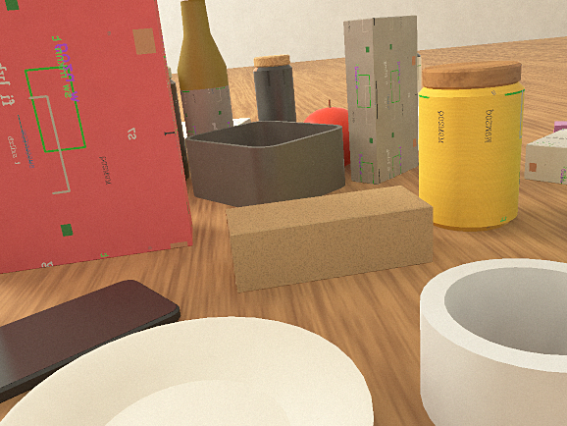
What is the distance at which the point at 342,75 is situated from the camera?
7.008 ft

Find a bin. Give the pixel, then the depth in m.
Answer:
[266,165], 0.516 m

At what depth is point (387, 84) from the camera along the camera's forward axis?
0.57m

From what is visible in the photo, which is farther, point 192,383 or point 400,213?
point 400,213

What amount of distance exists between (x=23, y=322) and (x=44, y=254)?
11.5 centimetres

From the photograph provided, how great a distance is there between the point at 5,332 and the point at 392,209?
264 millimetres

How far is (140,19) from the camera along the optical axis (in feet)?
1.32

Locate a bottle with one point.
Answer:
(201,69)

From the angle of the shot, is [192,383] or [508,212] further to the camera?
[508,212]

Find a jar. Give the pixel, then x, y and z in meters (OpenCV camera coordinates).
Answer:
(471,143), at (0.145, -0.054, 0.406)

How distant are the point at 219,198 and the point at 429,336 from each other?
387 mm

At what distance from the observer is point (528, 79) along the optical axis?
143.7 centimetres

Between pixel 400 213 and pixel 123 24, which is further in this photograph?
pixel 123 24

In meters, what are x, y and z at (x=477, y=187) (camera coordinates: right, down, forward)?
(0.154, -0.020, 0.416)

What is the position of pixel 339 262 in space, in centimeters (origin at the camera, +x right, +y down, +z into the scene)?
(4.0, 3.5, 37.2)

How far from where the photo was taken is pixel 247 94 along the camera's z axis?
67.24 inches

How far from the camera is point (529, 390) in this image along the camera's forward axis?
18.6cm

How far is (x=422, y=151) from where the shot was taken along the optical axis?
44.2 centimetres

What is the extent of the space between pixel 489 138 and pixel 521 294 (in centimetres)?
17.6

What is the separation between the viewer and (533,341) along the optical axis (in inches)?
10.56
